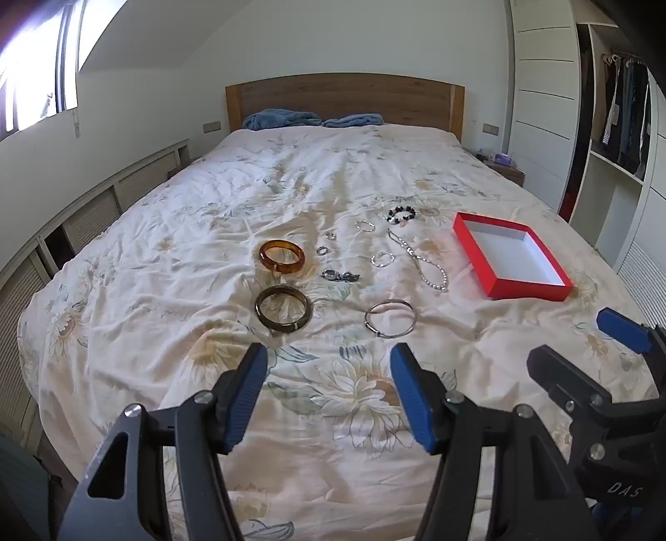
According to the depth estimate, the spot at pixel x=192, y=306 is 0.334 m from the camera.
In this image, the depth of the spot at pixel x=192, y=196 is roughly 0.742 m.
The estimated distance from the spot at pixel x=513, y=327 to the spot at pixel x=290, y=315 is 0.317 m.
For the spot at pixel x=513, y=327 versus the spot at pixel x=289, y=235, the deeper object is the spot at pixel x=289, y=235.
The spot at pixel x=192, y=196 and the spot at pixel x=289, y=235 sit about 0.515 m from each other.
